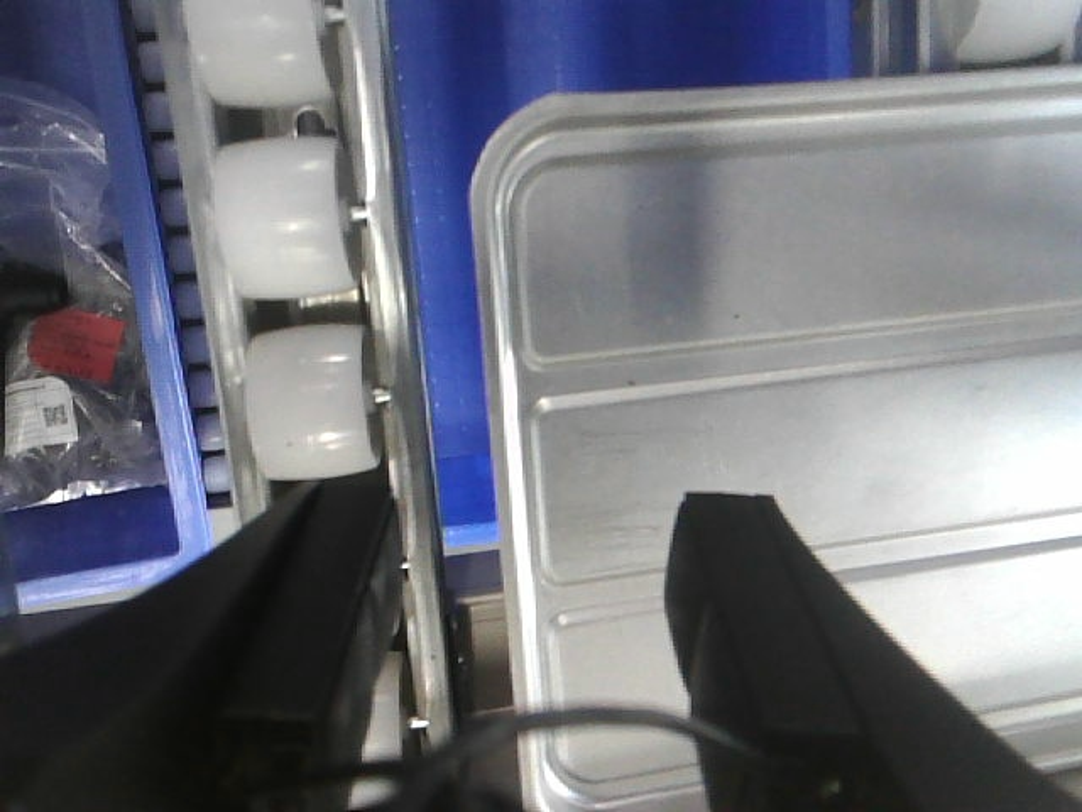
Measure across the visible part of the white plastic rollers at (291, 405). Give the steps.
True size ≈ 2.4 cm
Edges: (247, 411), (367, 395)
Size in the image = √((367 - 247)² + (411 - 395)²) = 121 px
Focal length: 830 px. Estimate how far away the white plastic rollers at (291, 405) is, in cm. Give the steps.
Depth = focal length × true size / size in the image = 830 × 2.4 / 121 = 16.5 cm
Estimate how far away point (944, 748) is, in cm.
6.7
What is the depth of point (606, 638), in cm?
17.3
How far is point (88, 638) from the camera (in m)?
0.073
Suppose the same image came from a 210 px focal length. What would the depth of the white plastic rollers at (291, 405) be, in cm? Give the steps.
Depth = focal length × true size / size in the image = 210 × 2.4 / 121 = 4.2 cm
